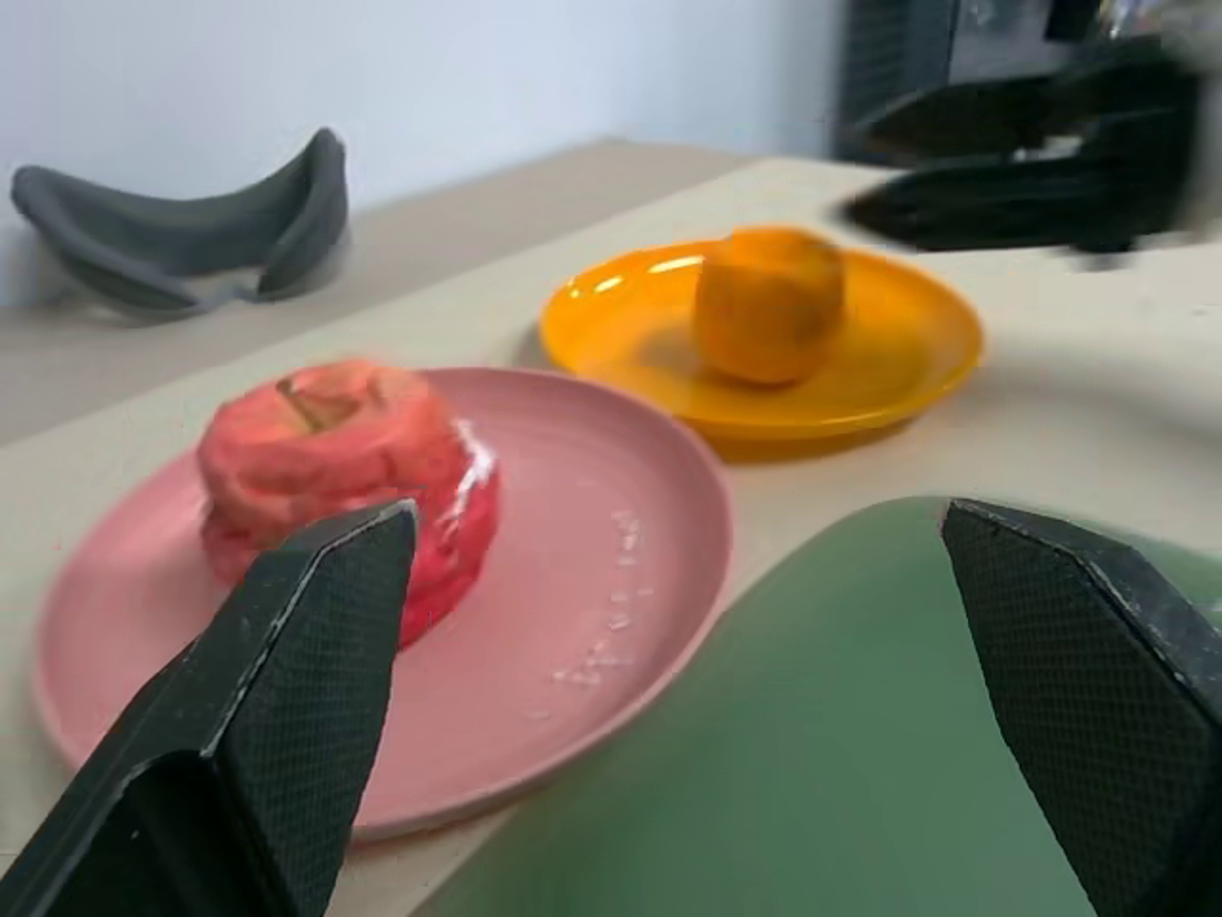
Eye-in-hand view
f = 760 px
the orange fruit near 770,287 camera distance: 11.8 inches
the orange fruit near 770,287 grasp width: 2.4 inches
